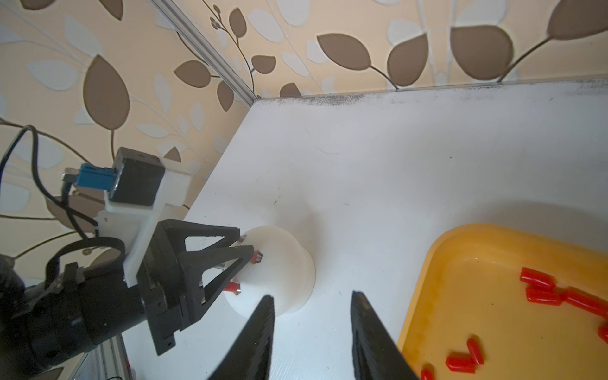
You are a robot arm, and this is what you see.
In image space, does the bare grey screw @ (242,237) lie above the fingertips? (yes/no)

Yes

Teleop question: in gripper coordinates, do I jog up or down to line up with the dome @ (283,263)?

Down

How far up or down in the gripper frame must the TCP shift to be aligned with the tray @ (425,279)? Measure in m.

0.089 m down

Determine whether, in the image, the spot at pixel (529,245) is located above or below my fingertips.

Above

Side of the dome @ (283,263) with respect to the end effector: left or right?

Left

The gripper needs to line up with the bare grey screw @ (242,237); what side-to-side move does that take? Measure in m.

0.092 m to the left

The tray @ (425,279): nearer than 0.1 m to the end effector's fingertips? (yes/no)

No

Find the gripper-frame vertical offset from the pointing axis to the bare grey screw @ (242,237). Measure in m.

0.100 m down

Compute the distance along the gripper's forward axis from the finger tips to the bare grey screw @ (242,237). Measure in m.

Approximately 0.165 m

